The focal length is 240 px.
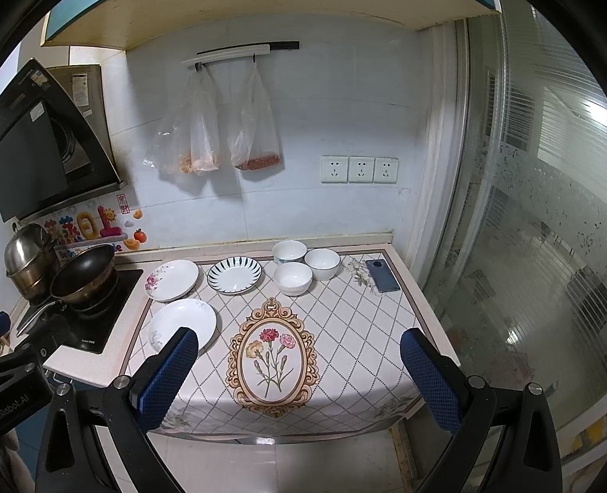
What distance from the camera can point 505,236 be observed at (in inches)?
17.79

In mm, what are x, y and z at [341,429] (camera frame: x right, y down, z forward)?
(117, 538, 558)

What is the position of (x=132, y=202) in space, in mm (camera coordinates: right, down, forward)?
(-624, -170, 717)

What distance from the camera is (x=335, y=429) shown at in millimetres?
552

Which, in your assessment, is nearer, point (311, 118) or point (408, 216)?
point (311, 118)

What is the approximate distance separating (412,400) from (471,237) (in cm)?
49.2

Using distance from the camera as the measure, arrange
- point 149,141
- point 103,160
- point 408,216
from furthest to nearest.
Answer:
point 408,216 > point 149,141 > point 103,160

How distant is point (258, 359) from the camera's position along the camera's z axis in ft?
1.708

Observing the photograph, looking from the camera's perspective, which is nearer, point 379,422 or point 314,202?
point 379,422

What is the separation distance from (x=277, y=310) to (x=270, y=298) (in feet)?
0.172

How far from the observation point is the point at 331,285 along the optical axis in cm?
73.6

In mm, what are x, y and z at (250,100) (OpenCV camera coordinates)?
(-142, -405, 570)

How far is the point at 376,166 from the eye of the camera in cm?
74.9

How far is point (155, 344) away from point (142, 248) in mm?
478

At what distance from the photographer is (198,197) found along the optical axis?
75.0 centimetres

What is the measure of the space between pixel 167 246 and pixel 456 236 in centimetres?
103.6

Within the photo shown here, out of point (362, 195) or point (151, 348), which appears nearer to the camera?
point (151, 348)

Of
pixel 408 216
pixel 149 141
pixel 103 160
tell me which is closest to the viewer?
pixel 103 160

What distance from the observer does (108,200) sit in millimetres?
690

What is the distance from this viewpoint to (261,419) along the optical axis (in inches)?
18.56

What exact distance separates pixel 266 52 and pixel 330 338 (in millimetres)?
775

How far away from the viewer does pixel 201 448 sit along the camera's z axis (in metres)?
0.813

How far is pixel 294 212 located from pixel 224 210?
0.783 ft
